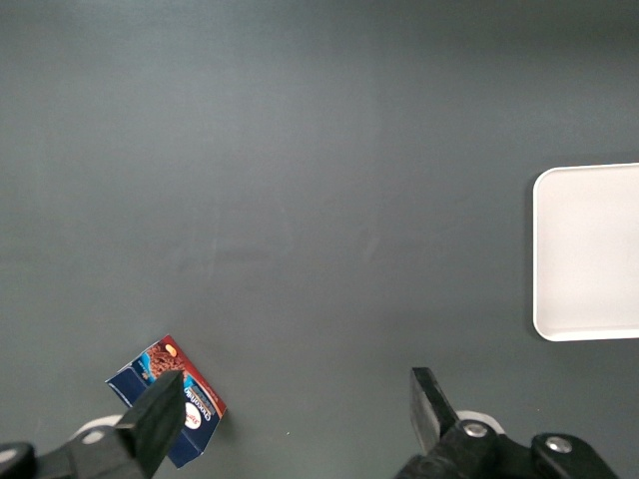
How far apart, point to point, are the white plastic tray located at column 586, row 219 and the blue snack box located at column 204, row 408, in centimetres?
64.8 cm

